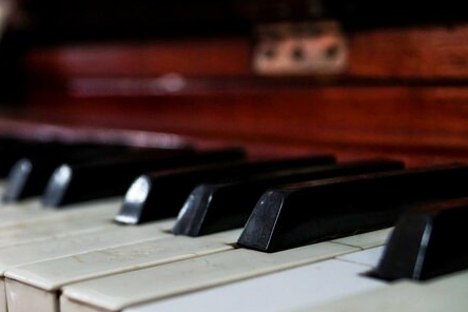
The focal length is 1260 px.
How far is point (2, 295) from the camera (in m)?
0.333
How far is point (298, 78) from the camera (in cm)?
47.0
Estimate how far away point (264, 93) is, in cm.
48.8
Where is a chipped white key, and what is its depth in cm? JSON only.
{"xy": [58, 277], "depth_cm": 31.8}
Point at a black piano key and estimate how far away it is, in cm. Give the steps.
Position in the image: (249, 191)
Edge pixels: (177, 220), (398, 161)
Span in pixels = sqrt((398 - 177)^2 + (220 - 161)^2) = 229 px
Physical span: about 6.7 cm
Distance = focal length * physical span / span in pixels = 1260 * 6.7 / 229 = 36.9 cm
